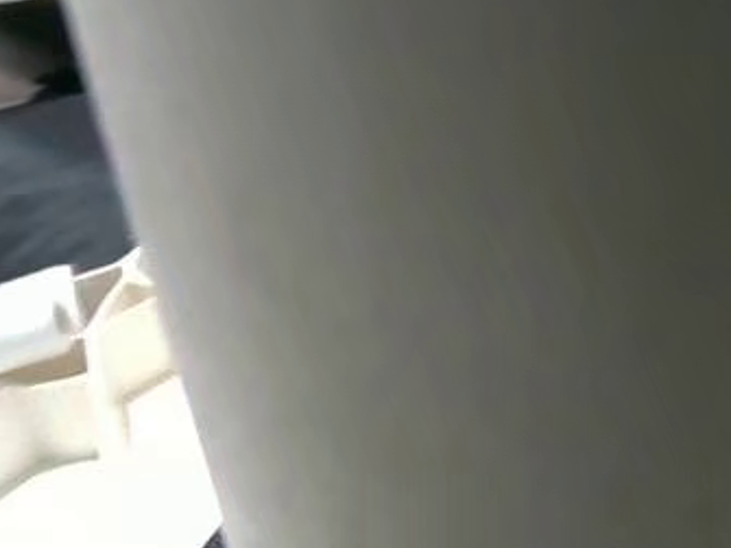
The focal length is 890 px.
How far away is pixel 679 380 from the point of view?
43 millimetres

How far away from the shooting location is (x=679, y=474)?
0.150 feet

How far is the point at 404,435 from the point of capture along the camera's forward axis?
0.05 metres

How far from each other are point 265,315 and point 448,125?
0.02 metres

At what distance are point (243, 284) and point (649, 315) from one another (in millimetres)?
22

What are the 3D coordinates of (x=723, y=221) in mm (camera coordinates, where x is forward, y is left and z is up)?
(40, -17, 2)

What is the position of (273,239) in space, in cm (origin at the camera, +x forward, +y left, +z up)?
(4.7, 0.5, 0.2)

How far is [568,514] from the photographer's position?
4.8 centimetres

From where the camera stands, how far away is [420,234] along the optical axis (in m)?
0.04

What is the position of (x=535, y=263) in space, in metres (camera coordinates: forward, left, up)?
(0.042, -0.008, 0.001)

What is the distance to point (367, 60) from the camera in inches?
1.58

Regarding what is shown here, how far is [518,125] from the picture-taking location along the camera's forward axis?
4.0 cm

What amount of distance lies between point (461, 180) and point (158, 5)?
1.7 cm

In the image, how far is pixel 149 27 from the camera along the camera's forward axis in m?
0.05

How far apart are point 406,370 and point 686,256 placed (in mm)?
15

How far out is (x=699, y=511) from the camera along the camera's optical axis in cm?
4.6

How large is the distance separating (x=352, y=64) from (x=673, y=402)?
0.076 feet
